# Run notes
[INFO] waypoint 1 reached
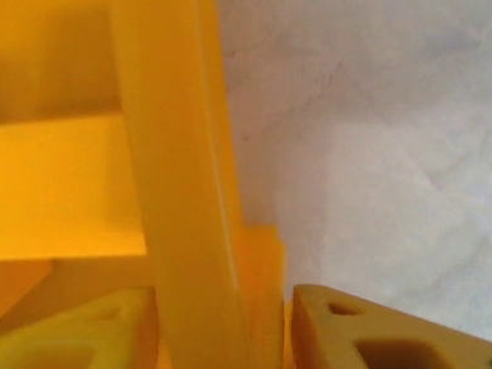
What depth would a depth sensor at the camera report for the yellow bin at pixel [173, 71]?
0.060 m

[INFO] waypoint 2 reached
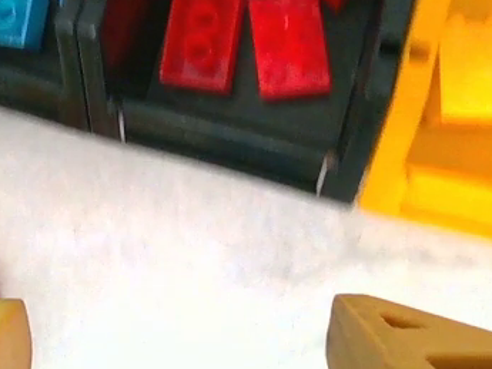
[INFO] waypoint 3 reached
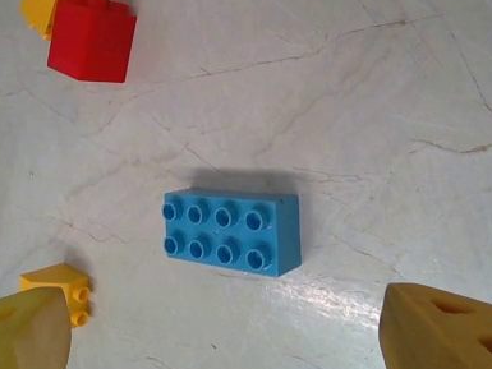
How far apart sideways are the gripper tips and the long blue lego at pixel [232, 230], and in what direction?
right by 0.006 m

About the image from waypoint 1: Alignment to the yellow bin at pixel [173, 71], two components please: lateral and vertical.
left by 0.006 m, up by 0.052 m

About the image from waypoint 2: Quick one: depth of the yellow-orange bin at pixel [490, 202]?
0.207 m

